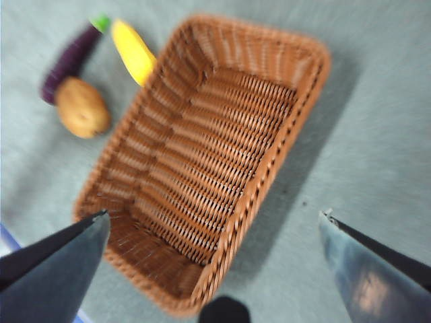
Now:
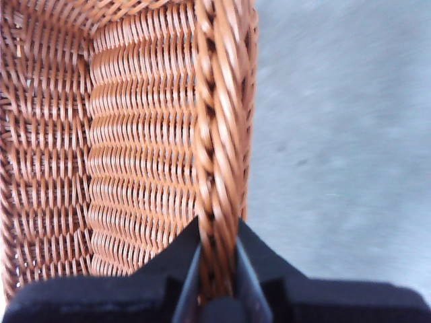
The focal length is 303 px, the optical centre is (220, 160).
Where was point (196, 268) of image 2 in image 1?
on the gripper
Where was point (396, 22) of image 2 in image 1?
[380, 77]
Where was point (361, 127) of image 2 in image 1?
[355, 169]
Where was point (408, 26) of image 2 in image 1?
[391, 80]
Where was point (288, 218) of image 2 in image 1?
[292, 256]
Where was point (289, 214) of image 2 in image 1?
[293, 253]
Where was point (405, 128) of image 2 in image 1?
[396, 169]
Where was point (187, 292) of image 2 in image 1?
on the gripper
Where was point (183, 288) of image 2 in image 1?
on the gripper
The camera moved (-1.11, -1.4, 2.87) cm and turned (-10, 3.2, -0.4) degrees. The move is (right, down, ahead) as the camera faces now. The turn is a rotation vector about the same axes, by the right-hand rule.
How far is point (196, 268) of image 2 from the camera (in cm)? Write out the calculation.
Same point in image 1: it moves with the camera, so can't triangulate
Depth ≈ 8.9 cm
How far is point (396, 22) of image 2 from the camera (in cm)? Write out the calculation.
Same point in image 1: (380, 77)
Lens distortion: small
With the camera's turn undone = (380, 77) rotated by (10, -3.2, 0.4) degrees = (369, 21)
Disparity in x = 369 - 396 = -27 px
Pixels from centre = 369 - 220 = 149 px
Depth = (focal length × move right - pixels from centre × move ahead) / disparity = (303 × (-1.11) - 149 × 2.87) / (-27) = (-336.33 - 427.63) / (-27) = -763.96 / (-27) = 28.3 cm
